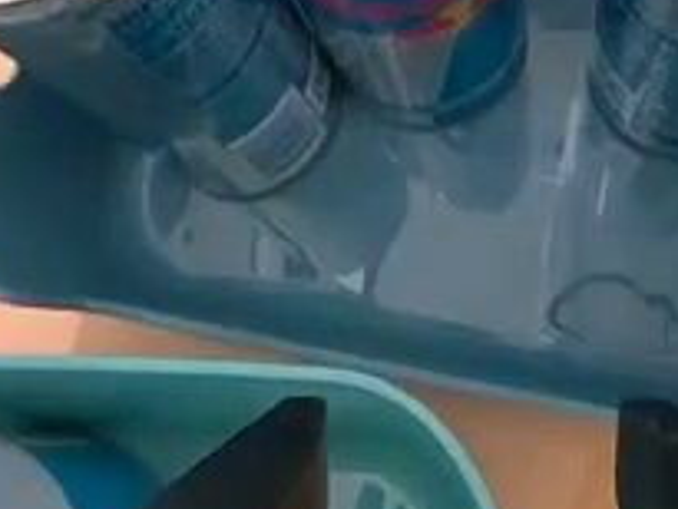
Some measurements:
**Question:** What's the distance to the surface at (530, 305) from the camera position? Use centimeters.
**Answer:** The depth of the surface at (530, 305) is 27.5 centimeters.

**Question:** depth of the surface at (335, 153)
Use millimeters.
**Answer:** The depth of the surface at (335, 153) is 293 millimeters.

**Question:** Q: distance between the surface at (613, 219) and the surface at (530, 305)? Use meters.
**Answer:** The distance of the surface at (613, 219) from the surface at (530, 305) is about 0.031 meters.

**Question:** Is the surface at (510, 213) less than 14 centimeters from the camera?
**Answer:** No

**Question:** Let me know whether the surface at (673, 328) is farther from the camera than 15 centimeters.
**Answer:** Yes

